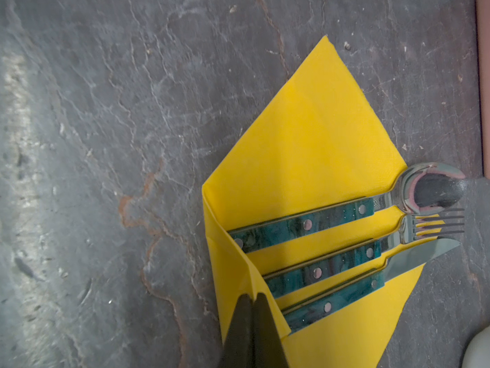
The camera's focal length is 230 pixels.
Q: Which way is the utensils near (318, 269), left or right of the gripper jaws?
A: Right for the utensils near (318, 269).
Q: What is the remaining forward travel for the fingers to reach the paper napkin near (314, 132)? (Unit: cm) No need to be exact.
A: Roughly 9 centimeters ahead of the tips.
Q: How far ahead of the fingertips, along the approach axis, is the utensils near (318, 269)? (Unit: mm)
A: Roughly 43 millimeters ahead of the tips.
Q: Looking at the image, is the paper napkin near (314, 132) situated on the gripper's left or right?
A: Hmm, right.
